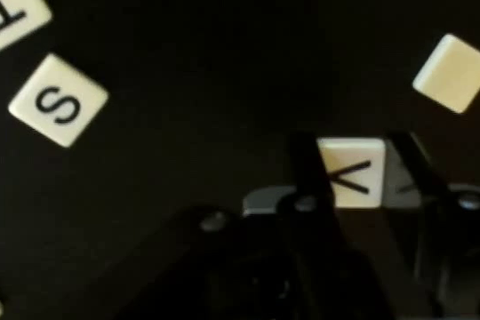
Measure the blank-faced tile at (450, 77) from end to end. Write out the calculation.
Actual size ~ 2.0 cm
Opposite edges: (435, 102), (472, 46)
Apparent size = sqrt((472 - 435)**2 + (102 - 46)**2) = 67 px
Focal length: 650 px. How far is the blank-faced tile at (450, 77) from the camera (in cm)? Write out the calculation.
Distance = focal length * actual size / apparent size = 650 * 2.0 / 67 = 19.4 cm
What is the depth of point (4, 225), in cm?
18.4
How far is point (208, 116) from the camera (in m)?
0.185
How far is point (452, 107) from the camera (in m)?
0.201
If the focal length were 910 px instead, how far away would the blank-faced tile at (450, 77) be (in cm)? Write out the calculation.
Distance = focal length * actual size / apparent size = 910 * 2.0 / 67 = 27.2 cm
